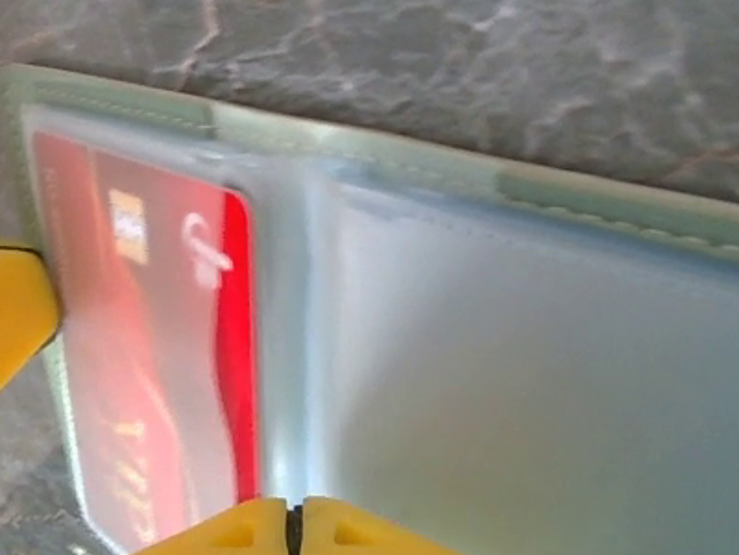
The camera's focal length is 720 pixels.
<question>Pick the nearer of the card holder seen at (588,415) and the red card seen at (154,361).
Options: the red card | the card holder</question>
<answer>the card holder</answer>
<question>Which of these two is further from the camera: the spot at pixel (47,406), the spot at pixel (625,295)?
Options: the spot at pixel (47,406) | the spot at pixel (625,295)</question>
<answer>the spot at pixel (47,406)</answer>
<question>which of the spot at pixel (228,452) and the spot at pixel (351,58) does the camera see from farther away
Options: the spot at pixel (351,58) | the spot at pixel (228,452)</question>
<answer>the spot at pixel (228,452)</answer>
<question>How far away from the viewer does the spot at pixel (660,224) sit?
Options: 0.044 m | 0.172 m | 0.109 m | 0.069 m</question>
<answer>0.069 m</answer>
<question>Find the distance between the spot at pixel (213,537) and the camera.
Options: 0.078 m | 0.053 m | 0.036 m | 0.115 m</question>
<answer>0.078 m</answer>
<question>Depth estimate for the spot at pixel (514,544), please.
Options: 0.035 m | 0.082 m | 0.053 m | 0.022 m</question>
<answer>0.082 m</answer>
